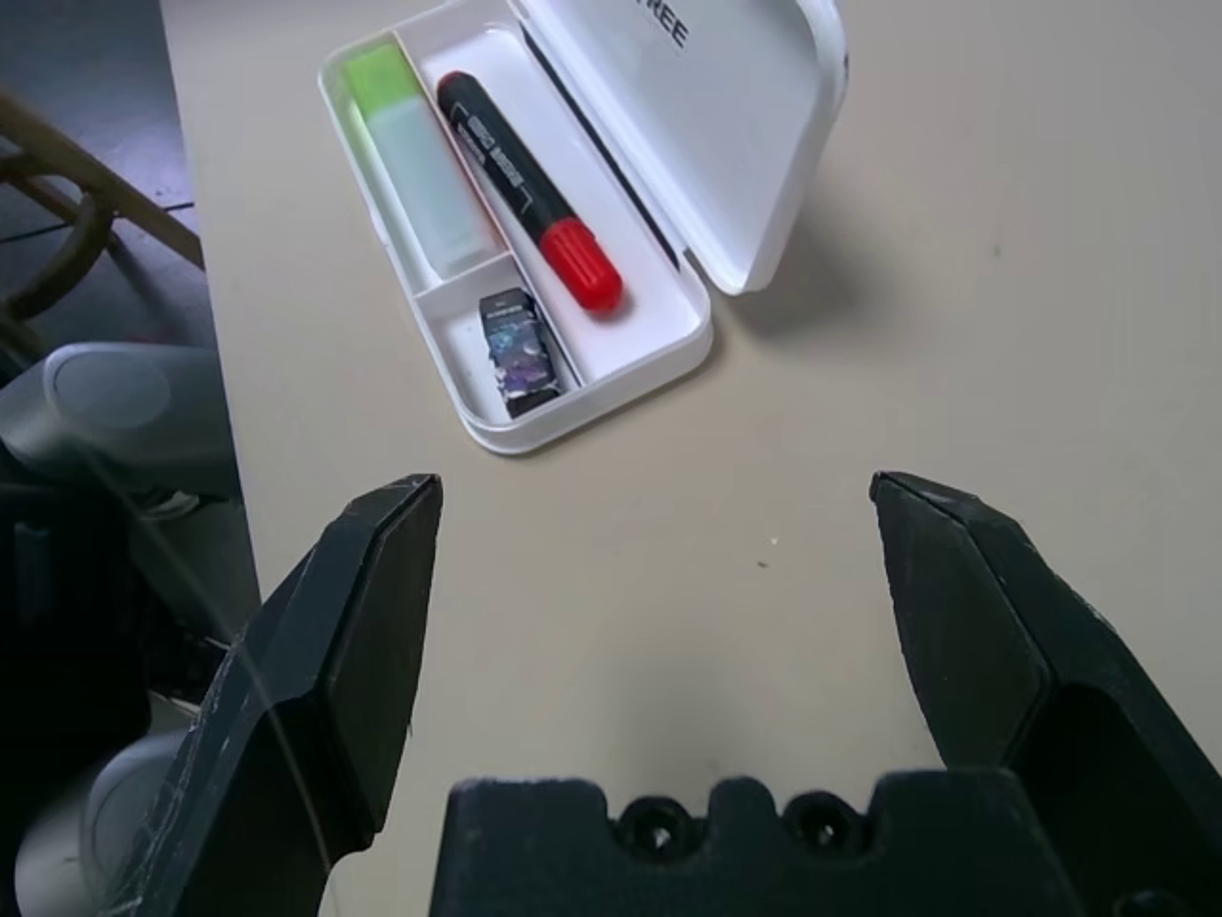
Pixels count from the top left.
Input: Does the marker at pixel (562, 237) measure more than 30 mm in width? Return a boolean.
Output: False
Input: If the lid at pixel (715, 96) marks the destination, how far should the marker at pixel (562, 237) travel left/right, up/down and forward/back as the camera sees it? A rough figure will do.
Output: 45 mm right, 30 mm up, 36 mm back
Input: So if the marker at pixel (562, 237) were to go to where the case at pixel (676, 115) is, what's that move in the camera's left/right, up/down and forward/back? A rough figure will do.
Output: 36 mm right, 34 mm up, 15 mm back
